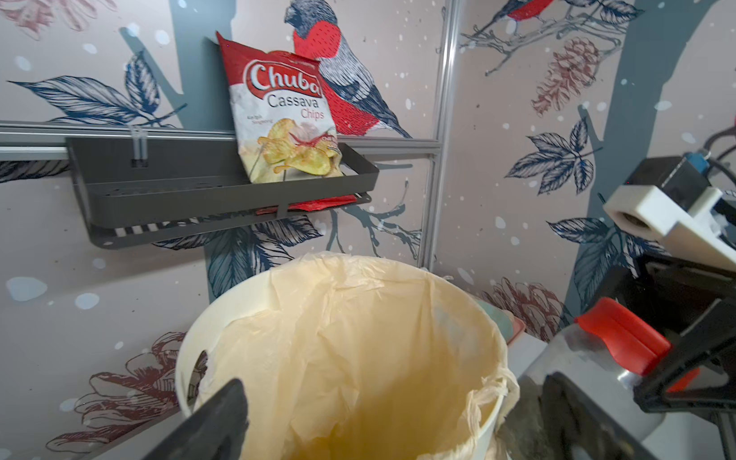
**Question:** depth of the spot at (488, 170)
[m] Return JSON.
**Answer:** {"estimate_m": 0.827}

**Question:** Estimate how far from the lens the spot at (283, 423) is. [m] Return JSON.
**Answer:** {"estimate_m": 0.405}

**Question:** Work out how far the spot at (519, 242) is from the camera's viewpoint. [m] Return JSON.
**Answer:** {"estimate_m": 0.802}

